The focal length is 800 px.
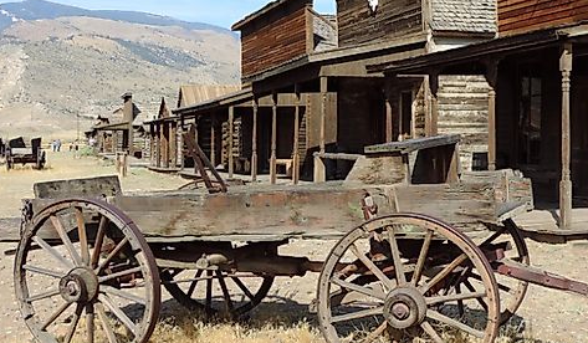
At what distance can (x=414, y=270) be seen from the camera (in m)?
4.68

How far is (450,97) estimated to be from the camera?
16.0 meters

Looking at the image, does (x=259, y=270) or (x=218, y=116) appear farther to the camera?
(x=218, y=116)

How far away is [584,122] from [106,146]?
44.2 meters

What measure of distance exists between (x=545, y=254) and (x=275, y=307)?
4100 mm

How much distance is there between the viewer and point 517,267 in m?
4.93

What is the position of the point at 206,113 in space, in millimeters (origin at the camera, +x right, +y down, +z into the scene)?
(-3301, -2222, 31269)

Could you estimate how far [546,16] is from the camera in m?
13.9

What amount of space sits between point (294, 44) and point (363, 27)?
177 inches

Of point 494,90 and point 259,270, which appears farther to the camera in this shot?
point 494,90

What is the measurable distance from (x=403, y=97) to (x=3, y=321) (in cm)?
1211

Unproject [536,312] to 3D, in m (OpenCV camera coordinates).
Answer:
(2.07, 1.21, 6.74)

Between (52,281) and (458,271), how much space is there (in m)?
5.43

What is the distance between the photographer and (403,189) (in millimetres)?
4846

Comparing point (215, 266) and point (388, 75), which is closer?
point (215, 266)

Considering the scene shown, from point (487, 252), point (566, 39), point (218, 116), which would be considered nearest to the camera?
point (487, 252)

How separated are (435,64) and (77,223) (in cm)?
885

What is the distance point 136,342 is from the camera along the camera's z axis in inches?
200

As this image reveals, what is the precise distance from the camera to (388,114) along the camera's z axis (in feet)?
57.9

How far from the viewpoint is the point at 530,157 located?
14631 millimetres

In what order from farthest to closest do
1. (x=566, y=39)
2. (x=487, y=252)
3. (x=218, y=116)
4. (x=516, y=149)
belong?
(x=218, y=116) > (x=516, y=149) > (x=566, y=39) > (x=487, y=252)

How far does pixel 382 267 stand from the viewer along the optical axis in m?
5.12

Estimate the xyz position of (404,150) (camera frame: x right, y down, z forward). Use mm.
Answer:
(697, -129, 5028)
